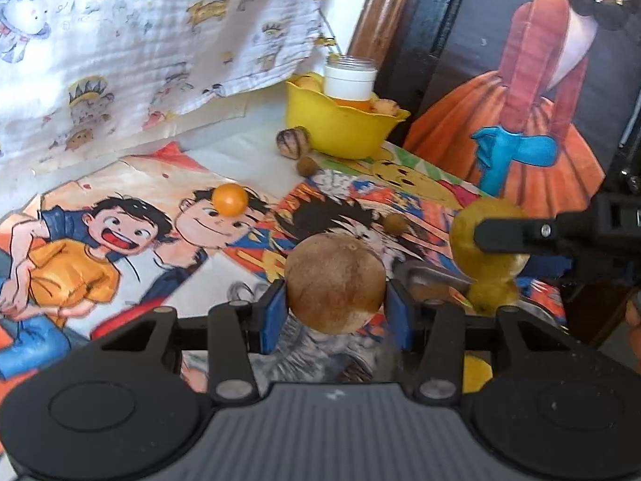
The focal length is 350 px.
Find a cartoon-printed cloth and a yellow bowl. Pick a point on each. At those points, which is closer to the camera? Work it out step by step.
Cartoon-printed cloth: at (118, 4), depth ≈ 16.5 cm
Yellow bowl: at (350, 133), depth ≈ 52.2 cm
Depths: 16.5 < 52.2
Answer: cartoon-printed cloth
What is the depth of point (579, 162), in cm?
81.9
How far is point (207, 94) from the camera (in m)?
0.369
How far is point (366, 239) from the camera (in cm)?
38.2
